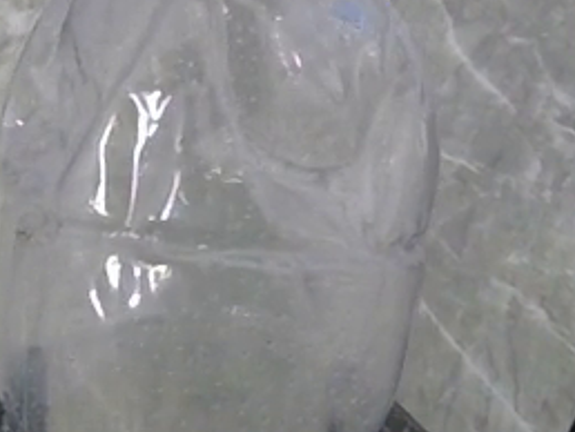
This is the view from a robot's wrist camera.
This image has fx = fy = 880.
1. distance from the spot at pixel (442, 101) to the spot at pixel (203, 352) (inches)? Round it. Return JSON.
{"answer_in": 13}
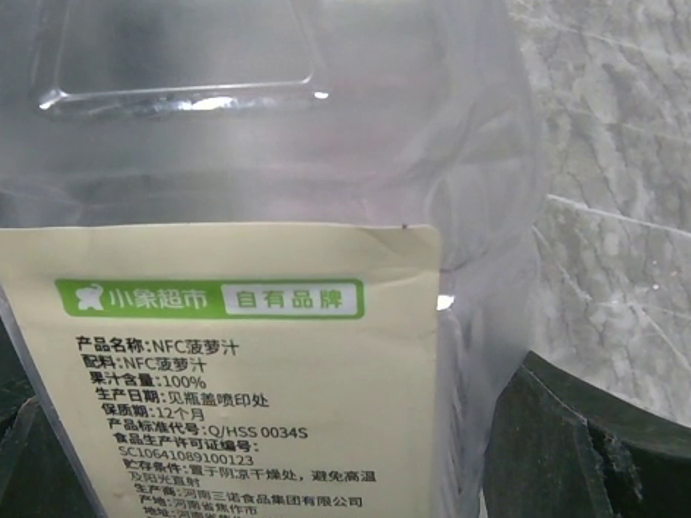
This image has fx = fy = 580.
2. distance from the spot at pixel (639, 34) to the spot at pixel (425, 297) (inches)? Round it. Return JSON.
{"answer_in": 10}
